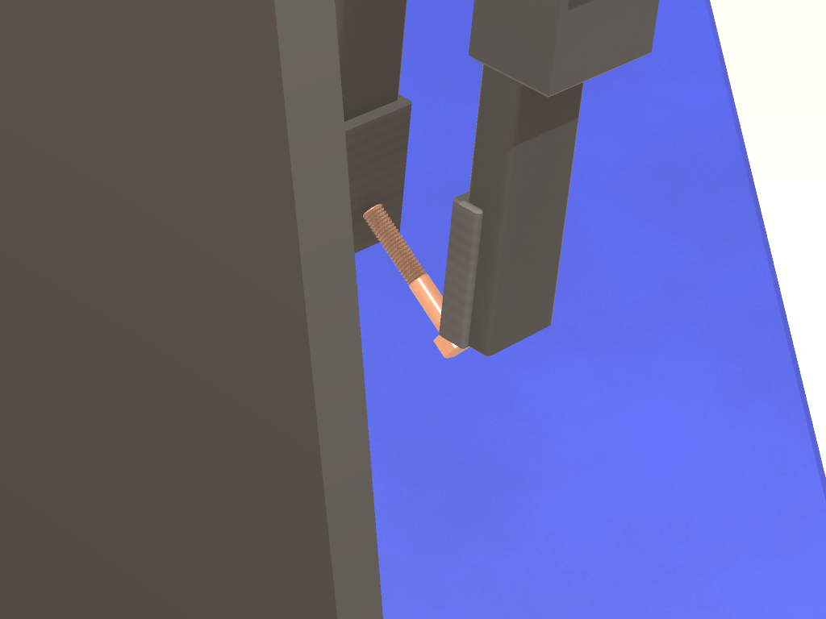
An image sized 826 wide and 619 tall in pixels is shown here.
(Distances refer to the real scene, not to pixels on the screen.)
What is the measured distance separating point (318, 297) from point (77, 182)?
0.155 feet

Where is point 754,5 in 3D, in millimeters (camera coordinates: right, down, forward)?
(284, -253, 2152)

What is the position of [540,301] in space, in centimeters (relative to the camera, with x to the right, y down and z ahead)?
(2.6, -0.2, 53.5)

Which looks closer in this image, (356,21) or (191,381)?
(191,381)

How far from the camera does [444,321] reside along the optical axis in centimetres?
53.3

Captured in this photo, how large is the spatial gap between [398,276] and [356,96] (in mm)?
201

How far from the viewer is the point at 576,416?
70.3 centimetres

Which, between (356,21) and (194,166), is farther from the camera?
(356,21)

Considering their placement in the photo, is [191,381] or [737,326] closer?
[191,381]

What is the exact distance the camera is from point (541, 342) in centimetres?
72.0

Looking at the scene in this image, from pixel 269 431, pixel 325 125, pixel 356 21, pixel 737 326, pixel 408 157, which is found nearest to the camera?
pixel 325 125

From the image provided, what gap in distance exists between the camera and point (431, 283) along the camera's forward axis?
0.551 m

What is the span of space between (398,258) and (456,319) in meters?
0.028

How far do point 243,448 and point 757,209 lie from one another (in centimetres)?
43.0

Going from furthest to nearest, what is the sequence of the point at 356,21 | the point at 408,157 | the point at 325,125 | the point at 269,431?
the point at 408,157 → the point at 356,21 → the point at 269,431 → the point at 325,125

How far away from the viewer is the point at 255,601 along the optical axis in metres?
0.373

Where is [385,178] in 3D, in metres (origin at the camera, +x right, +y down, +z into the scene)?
(-0.006, -0.028, 0.556)

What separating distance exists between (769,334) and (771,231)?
4.200 ft

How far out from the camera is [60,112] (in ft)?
1.068

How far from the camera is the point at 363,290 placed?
0.735m

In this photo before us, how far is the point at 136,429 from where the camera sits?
37.0cm

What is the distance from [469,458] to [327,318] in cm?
39.0

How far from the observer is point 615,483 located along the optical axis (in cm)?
68.7
